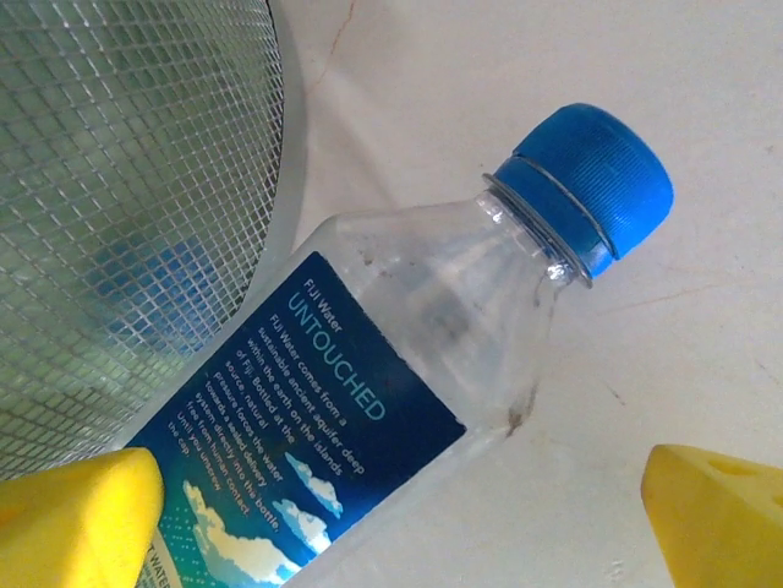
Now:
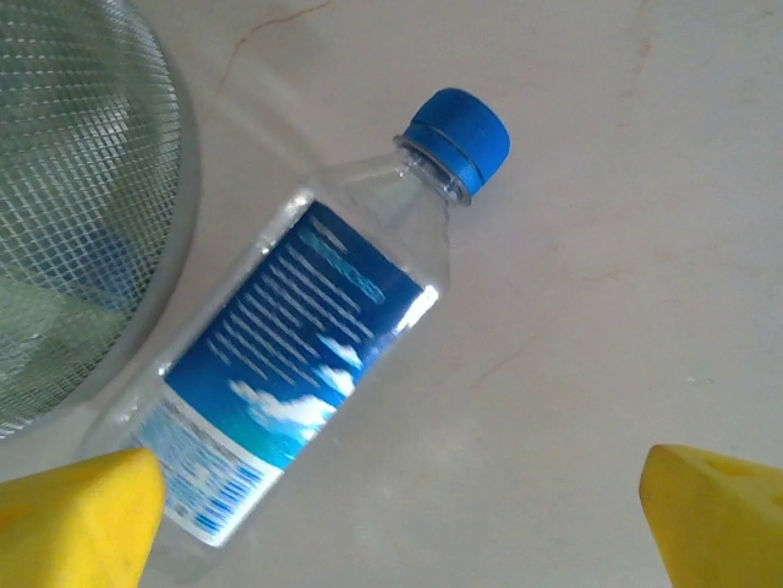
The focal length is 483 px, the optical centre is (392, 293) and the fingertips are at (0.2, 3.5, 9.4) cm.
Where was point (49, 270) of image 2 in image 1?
[126, 299]
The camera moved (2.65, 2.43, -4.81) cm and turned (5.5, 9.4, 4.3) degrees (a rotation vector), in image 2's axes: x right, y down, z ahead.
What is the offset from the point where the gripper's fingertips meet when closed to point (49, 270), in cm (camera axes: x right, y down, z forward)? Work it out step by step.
In image 1: (126, 299)
Lens distortion: small
Corrected for the turn = (126, 299) rotated by (-5.5, -9.4, -4.3) degrees = (12, 375)
Shift in y = 375 - 270 = 105 px
Pixels from centre = 375 - 293 = 82 px
Depth = (focal length × move down - pixels from centre × move ahead) / shift = (483 × 2.43 - 82 × (-4.81)) / 105 = (1173.69 - (-394.42)) / 105 = 1568.11 / 105 = 14.9 cm
Right of the camera = (x - centre x) × depth / focal length = (49 - 392) × 14.9 / 483 = -10.6 cm
Down from the camera = (y - centre y) × depth / focal length = (270 - 293) × 14.9 / 483 = -0.7 cm
Offset = (right, down, depth) - fingertips = (-10.6, -0.7, 14.9) - (0.2, 3.5, 9.4) = (-10.8, -4.2, 5.5) cm
If I closed now, would that point be between the fingertips? no
